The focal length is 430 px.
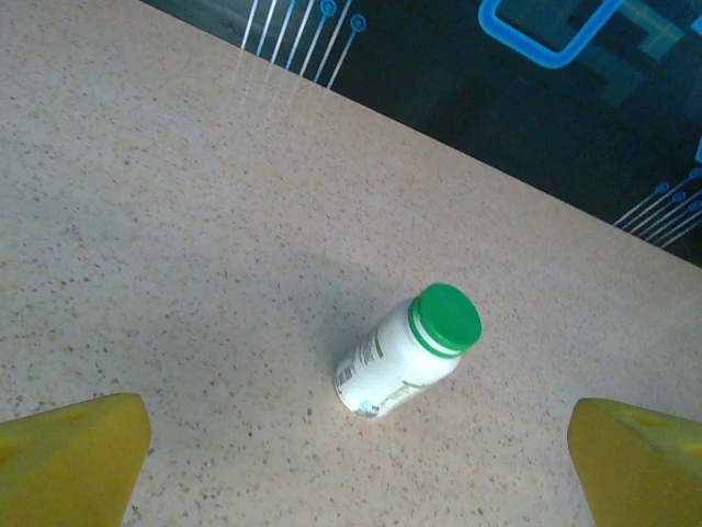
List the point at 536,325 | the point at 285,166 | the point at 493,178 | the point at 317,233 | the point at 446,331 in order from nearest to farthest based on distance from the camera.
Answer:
the point at 446,331
the point at 317,233
the point at 285,166
the point at 536,325
the point at 493,178

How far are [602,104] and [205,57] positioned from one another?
1.582ft

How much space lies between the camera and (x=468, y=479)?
0.300m

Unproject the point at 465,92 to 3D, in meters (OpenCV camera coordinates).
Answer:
(0.143, -0.212, 0.531)

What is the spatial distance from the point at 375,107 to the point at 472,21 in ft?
0.480

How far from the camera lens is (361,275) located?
370 millimetres

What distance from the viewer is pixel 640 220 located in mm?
671

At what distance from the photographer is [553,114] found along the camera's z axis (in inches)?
21.55

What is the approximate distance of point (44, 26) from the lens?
377 millimetres

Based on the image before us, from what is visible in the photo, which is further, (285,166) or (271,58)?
(271,58)

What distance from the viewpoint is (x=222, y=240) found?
1.072 feet

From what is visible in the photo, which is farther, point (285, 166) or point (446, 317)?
point (285, 166)

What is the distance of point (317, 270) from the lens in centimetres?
35.1

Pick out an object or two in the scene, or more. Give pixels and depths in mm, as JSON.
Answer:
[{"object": "green cap", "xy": [449, 316], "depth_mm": 230}]

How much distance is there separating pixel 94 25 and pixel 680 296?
828 mm

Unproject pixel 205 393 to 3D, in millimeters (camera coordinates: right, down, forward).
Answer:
(-87, 78, 255)

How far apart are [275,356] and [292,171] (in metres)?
0.192

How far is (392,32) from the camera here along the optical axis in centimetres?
48.2
